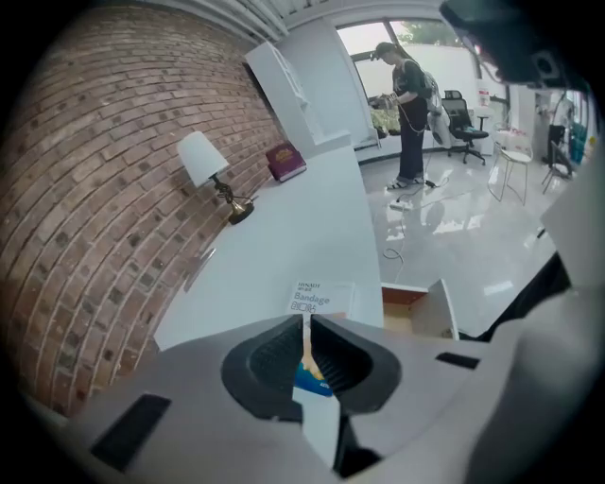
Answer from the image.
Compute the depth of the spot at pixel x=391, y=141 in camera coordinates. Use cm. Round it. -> It's about 197 centimeters away.
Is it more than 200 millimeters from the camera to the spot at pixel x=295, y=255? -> Yes.
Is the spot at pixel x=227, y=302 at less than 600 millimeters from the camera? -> Yes.
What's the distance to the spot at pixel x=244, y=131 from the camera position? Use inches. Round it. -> It's 31 inches away.
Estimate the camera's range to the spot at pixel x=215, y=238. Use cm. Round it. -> Roughly 56 centimeters from the viewpoint.
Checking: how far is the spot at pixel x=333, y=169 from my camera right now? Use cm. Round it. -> About 57 centimeters.
